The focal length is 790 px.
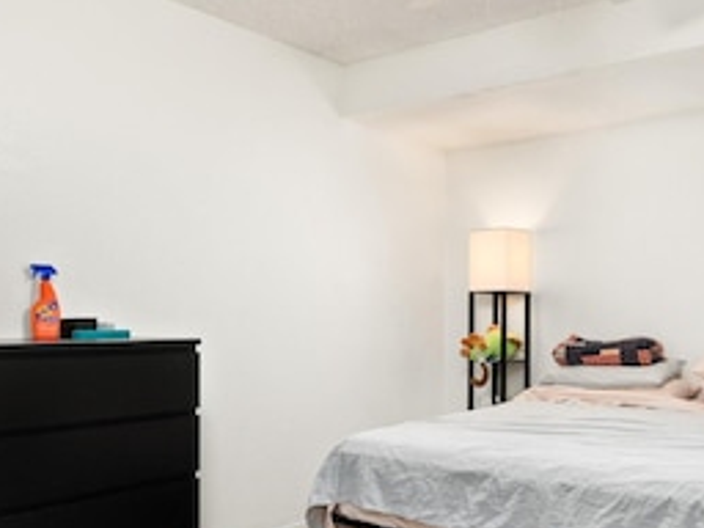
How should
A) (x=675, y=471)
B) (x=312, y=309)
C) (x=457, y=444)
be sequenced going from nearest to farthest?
(x=675, y=471), (x=457, y=444), (x=312, y=309)

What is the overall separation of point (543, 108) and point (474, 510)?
2.55 metres

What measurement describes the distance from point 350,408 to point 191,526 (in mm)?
1786

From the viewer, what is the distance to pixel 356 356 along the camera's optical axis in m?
4.70

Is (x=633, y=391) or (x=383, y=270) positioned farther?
(x=383, y=270)

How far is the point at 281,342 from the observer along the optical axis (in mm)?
4225

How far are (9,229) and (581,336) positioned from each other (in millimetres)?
3258

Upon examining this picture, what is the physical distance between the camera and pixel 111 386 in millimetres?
2779

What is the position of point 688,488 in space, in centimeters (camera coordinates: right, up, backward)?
(97, -65, -218)

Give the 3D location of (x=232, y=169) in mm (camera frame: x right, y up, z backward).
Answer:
(-587, 460, -4010)

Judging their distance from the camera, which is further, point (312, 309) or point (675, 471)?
point (312, 309)

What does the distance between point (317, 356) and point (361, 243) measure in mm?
763

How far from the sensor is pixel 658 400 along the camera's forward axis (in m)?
3.78

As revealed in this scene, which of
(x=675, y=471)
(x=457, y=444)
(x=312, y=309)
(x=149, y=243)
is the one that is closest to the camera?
(x=675, y=471)

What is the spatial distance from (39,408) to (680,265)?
3.46 meters

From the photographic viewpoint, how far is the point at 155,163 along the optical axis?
12.0 ft

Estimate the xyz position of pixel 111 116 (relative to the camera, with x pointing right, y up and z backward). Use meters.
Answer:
(-1.03, 0.62, -3.49)

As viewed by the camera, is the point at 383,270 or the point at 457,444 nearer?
the point at 457,444

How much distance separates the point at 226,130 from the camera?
13.1 feet

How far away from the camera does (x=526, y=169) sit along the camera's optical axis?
509cm

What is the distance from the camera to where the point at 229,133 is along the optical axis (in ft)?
13.1

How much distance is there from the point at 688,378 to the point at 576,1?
6.73 ft

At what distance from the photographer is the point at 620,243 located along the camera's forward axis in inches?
184
